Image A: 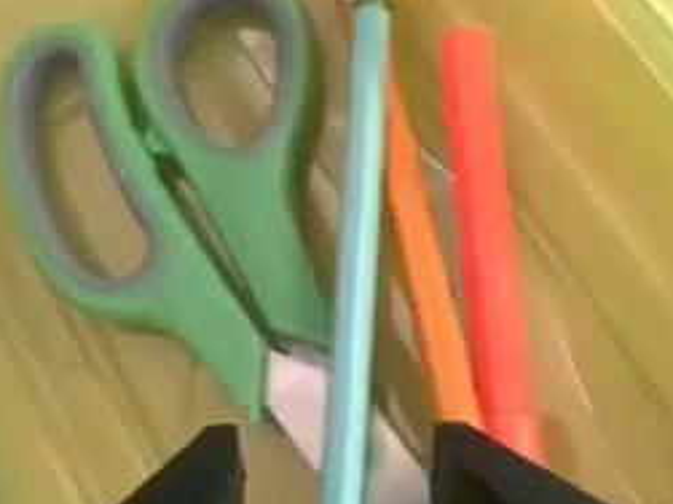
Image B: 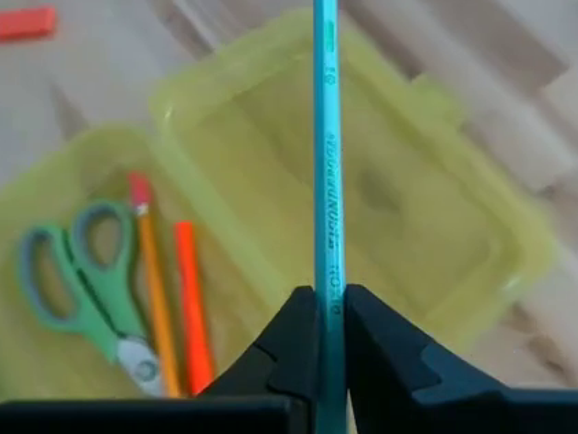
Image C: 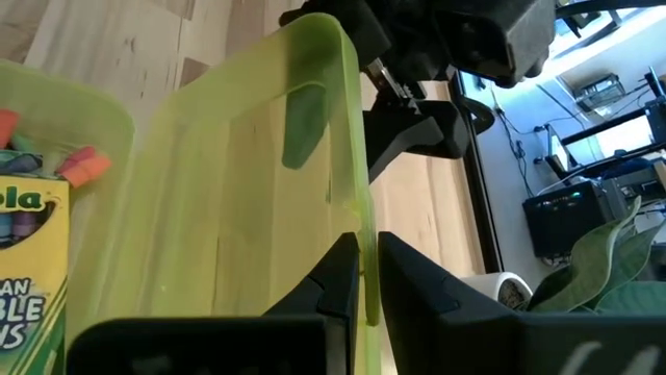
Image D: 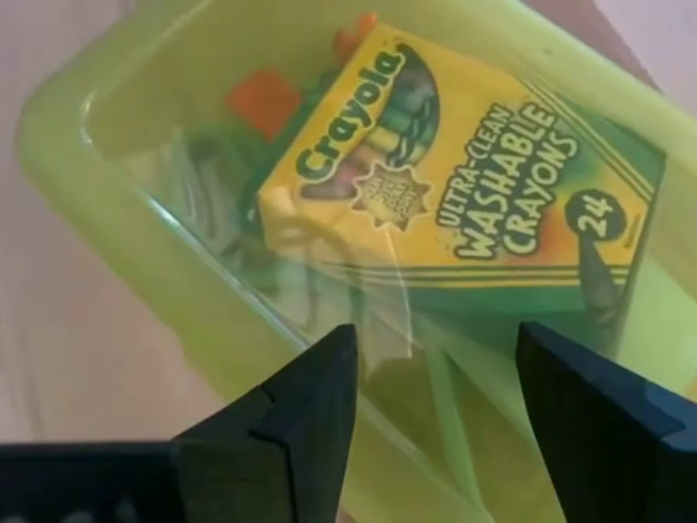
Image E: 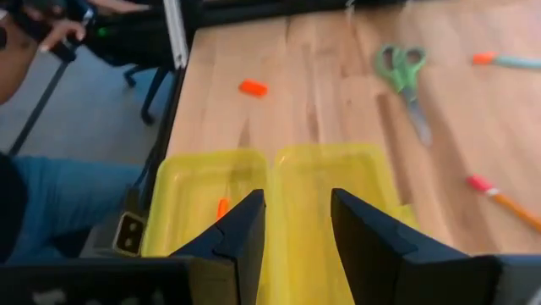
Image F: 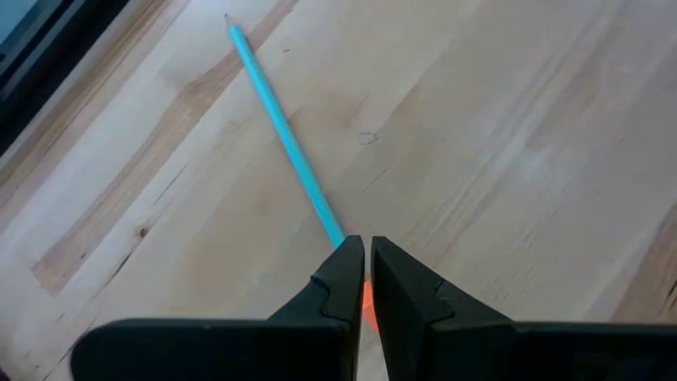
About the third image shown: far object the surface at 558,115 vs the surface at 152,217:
surface at 558,115
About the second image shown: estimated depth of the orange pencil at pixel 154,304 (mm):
253
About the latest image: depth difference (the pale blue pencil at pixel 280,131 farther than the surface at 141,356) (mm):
150
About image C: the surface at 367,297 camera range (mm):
94
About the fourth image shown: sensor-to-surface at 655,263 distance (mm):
159
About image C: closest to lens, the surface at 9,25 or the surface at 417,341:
surface at 417,341
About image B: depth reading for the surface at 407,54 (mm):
302
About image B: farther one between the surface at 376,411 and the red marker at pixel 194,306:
red marker at pixel 194,306
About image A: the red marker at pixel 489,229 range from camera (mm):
168
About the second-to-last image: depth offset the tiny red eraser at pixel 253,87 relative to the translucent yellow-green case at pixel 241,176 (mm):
83
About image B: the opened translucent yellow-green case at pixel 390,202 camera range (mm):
270
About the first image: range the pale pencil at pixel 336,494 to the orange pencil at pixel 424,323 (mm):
37
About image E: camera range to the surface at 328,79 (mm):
452
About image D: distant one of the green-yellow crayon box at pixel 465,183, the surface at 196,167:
surface at 196,167
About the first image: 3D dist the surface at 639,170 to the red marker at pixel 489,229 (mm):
34
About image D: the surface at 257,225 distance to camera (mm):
184
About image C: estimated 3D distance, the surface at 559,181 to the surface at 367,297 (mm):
4200
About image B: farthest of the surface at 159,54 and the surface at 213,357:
surface at 159,54
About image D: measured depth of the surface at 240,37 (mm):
211
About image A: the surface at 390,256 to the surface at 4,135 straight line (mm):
94
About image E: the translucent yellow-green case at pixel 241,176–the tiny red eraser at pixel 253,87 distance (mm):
164
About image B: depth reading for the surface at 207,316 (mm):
257
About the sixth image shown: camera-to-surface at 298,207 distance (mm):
180
